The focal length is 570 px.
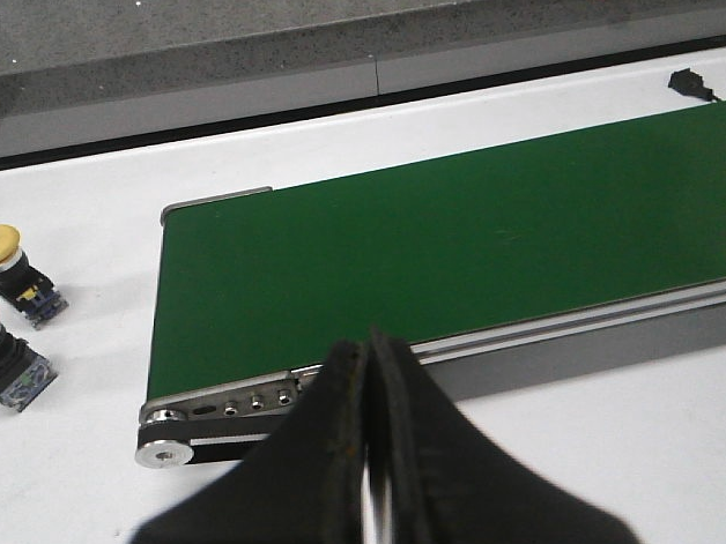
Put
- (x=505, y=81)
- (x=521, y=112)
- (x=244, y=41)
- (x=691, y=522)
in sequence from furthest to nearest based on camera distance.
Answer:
(x=505, y=81) → (x=521, y=112) → (x=244, y=41) → (x=691, y=522)

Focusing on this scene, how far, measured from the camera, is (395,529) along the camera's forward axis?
3.00 inches

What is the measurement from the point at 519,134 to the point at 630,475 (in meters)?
0.32

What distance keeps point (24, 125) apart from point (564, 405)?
1.752 ft

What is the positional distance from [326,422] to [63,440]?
0.35 m

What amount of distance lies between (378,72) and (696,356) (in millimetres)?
370

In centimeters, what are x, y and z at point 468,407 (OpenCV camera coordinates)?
(6.5, 8.3, 35.3)

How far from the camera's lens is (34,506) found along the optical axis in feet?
1.12

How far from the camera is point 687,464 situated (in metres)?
0.32

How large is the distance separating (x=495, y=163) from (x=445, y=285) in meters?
0.12

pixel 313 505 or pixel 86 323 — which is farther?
pixel 86 323

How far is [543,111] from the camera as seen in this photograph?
0.54 m

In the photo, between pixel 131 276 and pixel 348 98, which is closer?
pixel 131 276

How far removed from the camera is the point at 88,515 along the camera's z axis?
13.14 inches

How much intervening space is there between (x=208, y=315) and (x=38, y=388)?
0.15 meters

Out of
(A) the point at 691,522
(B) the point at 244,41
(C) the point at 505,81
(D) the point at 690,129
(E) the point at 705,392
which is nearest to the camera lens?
(A) the point at 691,522

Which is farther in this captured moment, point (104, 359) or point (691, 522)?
point (104, 359)

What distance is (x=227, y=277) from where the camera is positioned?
0.35 m

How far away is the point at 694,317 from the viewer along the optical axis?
37.6cm

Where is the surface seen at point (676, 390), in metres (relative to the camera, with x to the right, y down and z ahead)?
(0.188, 0.071, 0.345)

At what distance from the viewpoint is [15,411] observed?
0.38 metres

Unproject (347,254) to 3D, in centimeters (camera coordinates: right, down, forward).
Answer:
(-1.0, -1.1, 35.4)

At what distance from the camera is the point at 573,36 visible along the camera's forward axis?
21.73 inches
